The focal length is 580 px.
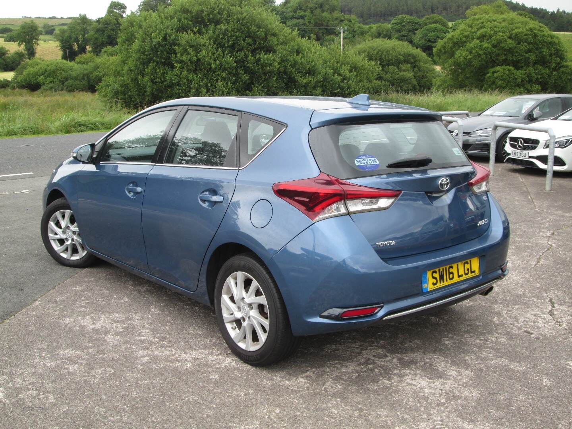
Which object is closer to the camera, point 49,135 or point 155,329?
point 155,329

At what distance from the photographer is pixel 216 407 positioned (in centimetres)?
312

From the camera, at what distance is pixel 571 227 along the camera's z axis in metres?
7.13

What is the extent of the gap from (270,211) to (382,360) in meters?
1.22

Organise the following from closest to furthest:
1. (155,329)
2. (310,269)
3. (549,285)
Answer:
1. (310,269)
2. (155,329)
3. (549,285)

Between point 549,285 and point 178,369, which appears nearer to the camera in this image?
point 178,369

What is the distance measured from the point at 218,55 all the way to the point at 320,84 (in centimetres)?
584

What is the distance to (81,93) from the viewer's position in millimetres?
40469

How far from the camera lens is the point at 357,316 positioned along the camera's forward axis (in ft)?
10.6

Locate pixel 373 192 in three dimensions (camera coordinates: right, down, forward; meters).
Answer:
(0.48, -0.12, 3.22)

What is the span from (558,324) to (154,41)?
2656 cm

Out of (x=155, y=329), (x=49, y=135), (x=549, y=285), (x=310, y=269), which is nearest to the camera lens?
(x=310, y=269)

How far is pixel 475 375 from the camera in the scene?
3.48m

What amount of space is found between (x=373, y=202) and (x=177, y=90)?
87.0 ft

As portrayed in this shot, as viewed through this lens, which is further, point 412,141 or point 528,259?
point 528,259

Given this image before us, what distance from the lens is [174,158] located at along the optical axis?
423cm

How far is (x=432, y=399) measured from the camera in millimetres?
3191

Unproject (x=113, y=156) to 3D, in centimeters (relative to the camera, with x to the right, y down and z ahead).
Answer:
(-145, -49, 489)

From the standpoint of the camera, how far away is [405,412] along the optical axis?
10.0 ft

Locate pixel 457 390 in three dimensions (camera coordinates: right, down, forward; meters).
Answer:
(0.97, 1.00, 3.29)

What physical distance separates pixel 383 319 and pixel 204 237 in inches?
50.0

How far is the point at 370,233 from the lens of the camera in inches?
126

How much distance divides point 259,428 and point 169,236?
1639 mm
